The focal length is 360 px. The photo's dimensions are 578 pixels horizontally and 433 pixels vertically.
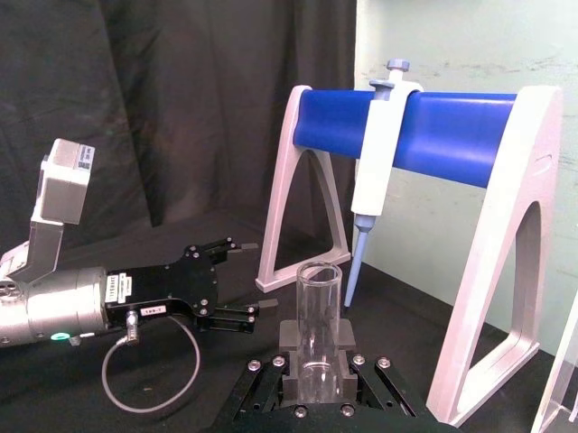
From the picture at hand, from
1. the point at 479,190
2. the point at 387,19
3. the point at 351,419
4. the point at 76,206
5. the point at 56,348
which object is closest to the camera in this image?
the point at 351,419

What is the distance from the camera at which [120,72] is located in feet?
2.05

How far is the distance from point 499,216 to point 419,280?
2.213ft

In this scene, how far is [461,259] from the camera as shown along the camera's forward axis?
0.77 metres

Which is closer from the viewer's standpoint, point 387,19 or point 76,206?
point 76,206

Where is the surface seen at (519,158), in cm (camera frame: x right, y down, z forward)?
(15.7, -4.0, 23.9)

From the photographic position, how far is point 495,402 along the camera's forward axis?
330mm

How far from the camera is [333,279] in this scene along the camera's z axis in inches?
5.38

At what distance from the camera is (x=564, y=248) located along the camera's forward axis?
0.61 m

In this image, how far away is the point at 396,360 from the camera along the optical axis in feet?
1.27

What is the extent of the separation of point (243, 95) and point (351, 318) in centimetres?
53.5

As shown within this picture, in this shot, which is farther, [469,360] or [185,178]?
[185,178]

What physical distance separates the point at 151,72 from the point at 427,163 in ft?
1.85

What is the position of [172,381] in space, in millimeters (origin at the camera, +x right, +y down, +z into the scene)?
(-121, 171, 367)

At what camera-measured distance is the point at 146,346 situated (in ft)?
1.36

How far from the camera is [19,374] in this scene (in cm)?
38.0

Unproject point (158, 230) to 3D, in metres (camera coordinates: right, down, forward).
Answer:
(-0.267, 0.027, 0.729)

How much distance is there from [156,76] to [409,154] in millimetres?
542

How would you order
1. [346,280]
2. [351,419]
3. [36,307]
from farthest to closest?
[346,280] → [36,307] → [351,419]

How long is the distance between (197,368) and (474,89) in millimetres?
652

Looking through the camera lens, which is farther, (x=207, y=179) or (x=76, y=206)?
(x=207, y=179)

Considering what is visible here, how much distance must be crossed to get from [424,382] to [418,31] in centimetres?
65.1

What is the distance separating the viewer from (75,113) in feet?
1.97
